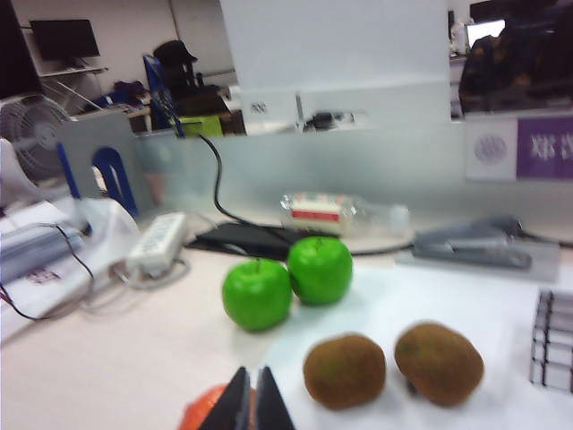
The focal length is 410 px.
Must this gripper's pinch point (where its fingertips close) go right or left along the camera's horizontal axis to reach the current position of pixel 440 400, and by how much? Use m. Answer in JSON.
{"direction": "right", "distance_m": 0.124}

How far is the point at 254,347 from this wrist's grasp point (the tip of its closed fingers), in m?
0.358

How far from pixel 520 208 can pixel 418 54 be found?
0.951 feet

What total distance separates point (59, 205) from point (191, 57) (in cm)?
166.7

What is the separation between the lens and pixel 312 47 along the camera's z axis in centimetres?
79.0

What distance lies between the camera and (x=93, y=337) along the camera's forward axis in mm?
509

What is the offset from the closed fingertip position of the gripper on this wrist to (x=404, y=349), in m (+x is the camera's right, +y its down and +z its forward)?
(0.102, 0.075, 0.242)

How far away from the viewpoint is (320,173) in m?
0.688

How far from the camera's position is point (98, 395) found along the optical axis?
0.409 metres

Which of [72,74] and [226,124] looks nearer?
[226,124]

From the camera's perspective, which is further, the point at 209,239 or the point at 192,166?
the point at 192,166

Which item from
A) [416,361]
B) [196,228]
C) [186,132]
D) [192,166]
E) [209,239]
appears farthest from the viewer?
[186,132]

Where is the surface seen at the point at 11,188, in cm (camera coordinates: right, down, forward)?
(-63.1, -5.7, 92.0)

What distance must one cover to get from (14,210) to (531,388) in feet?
3.615

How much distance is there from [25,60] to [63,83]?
299.2 centimetres

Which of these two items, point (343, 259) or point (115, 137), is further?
point (115, 137)

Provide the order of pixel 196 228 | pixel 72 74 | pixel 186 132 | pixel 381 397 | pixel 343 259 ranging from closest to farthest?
pixel 381 397, pixel 343 259, pixel 196 228, pixel 186 132, pixel 72 74

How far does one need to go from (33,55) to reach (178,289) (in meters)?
3.967

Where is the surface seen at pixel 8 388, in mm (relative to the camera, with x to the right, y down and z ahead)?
(-309, 190, 442)

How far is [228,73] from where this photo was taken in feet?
17.737

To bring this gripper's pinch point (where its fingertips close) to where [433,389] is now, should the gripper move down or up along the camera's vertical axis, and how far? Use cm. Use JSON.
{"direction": "down", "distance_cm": 9.7}

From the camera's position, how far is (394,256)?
1.853 feet

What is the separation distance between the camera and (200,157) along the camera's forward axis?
0.818m

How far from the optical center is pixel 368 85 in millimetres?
732

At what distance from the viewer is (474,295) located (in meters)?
0.455

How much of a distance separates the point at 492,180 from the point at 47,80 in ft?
13.552

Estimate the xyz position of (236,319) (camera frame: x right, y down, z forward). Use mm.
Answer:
(-60, 116, 447)
